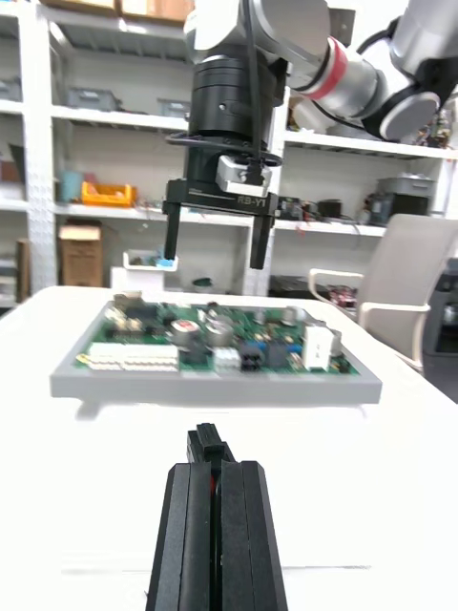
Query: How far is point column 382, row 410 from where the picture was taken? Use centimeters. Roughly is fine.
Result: approximately 49 centimeters
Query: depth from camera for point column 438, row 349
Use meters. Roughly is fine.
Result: approximately 2.76 meters
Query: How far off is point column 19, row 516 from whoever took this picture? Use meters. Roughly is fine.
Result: approximately 0.29 meters
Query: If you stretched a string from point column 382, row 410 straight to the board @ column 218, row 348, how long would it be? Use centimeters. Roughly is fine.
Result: approximately 34 centimeters
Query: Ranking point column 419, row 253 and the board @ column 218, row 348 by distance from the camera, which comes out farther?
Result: point column 419, row 253
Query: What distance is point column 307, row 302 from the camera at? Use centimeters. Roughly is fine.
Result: approximately 101 centimeters
